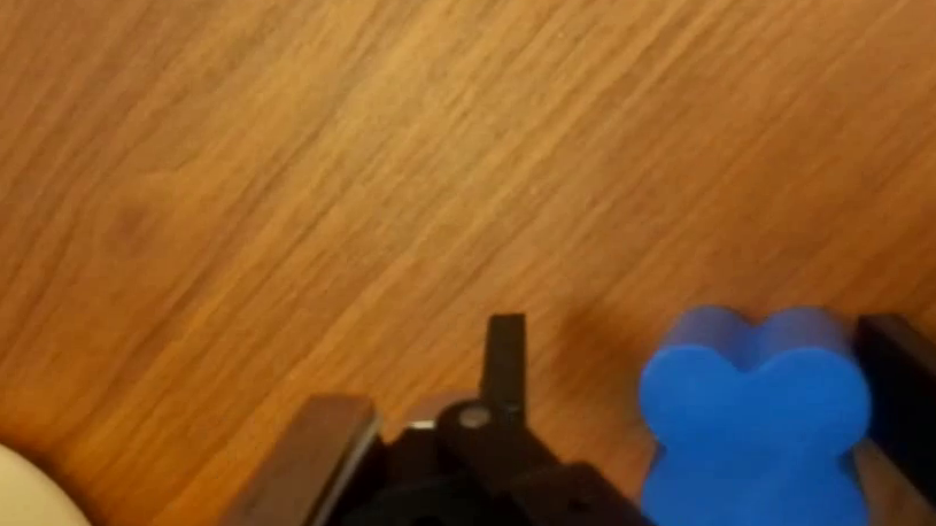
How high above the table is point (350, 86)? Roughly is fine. Its height is 0 in.
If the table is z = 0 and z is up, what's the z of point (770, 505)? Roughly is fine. Its height is 2 in.
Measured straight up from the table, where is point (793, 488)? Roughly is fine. It's 2 in up.
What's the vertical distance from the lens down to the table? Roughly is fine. It's 7 in up.
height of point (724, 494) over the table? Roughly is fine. Its height is 2 in.
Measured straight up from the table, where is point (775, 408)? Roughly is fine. It's 2 in up.
